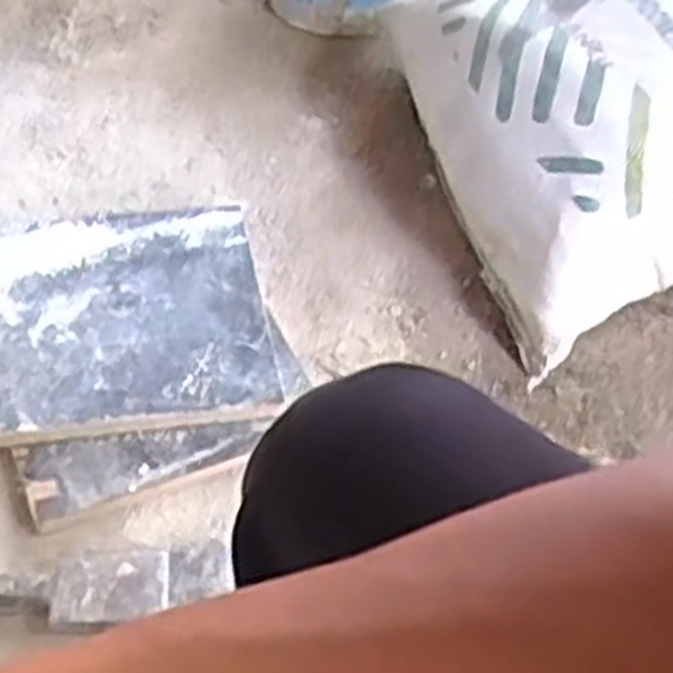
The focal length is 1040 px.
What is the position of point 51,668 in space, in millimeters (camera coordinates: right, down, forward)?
(-72, 83, 265)

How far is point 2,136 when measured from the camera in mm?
1047

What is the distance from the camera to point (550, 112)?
869 millimetres

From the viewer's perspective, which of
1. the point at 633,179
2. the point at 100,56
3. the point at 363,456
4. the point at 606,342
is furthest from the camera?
the point at 100,56

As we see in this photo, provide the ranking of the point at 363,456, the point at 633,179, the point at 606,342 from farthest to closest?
1. the point at 606,342
2. the point at 633,179
3. the point at 363,456

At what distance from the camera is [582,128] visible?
0.854 meters

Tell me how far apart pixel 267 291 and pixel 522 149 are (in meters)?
0.261

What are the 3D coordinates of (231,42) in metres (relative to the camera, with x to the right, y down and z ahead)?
(-0.118, -0.330, 1.154)

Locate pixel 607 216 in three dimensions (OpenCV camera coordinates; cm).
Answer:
(22.3, -9.9, 85.9)

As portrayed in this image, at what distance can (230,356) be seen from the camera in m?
0.859

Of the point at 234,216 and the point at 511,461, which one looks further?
the point at 234,216

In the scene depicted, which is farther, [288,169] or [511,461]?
[288,169]

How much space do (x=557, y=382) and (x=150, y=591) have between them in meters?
0.389

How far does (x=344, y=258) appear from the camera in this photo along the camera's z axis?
3.210 feet

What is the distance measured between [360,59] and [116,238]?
386mm

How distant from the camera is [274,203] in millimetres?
1014

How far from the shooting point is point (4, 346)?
0.845m

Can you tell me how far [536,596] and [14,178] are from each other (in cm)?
85.4

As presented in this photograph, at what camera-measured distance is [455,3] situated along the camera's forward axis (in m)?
0.952

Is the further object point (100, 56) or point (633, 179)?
point (100, 56)

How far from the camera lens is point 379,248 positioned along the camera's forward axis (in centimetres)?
98.1

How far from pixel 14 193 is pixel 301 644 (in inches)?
32.29

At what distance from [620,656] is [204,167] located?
2.711 ft
